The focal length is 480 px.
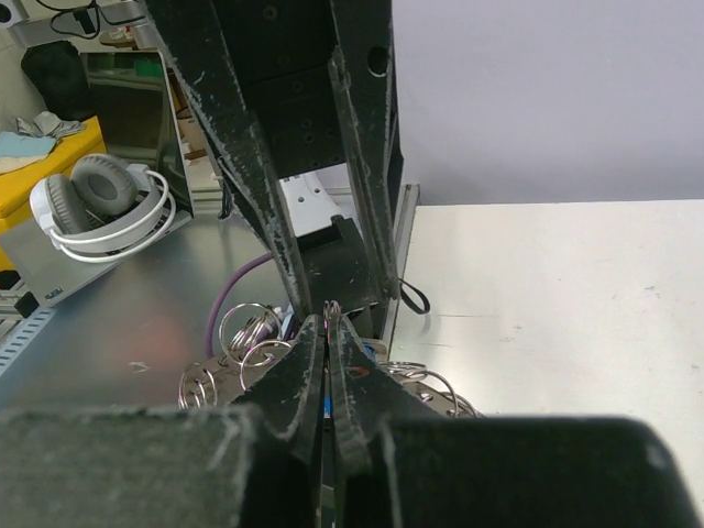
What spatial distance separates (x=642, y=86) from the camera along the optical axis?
0.594m

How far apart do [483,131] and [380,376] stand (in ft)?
2.110

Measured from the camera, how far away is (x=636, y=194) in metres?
0.690

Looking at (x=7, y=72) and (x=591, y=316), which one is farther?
(x=7, y=72)

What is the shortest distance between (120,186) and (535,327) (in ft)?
2.053

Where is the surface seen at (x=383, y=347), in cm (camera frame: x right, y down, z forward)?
(3.1, 8.3, 47.5)

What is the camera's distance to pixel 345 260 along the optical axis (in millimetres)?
395

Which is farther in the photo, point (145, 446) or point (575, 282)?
point (575, 282)

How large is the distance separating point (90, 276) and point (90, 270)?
0.012 m

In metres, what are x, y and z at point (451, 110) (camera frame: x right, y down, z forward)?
(0.137, -0.212, 0.663)

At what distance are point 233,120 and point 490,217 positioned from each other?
0.524 m

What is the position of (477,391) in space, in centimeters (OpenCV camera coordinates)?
(11.3, 11.4, 43.0)

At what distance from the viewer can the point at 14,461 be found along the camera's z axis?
30 mm

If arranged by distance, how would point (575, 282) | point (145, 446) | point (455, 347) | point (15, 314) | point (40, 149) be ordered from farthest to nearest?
point (40, 149) → point (15, 314) → point (575, 282) → point (455, 347) → point (145, 446)

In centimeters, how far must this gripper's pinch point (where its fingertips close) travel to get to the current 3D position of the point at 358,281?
24.5

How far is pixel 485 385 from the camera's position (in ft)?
1.424

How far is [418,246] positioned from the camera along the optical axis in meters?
0.603

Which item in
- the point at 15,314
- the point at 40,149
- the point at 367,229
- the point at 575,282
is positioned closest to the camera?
the point at 367,229

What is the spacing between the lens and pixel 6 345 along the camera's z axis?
23.00 inches

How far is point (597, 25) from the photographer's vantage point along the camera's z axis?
21.96 inches

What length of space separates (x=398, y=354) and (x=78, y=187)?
582mm

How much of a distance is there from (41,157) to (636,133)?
2.497 meters

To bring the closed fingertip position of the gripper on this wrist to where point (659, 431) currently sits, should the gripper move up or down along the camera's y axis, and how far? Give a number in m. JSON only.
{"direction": "down", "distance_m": 0.112}

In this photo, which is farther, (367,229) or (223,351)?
(223,351)

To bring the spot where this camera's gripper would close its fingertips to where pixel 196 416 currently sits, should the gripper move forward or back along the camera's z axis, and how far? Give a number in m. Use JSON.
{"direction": "back", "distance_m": 0.116}

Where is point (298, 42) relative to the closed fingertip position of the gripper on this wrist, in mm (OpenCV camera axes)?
(-11, -93, 9)

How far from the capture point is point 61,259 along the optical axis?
67.4 centimetres
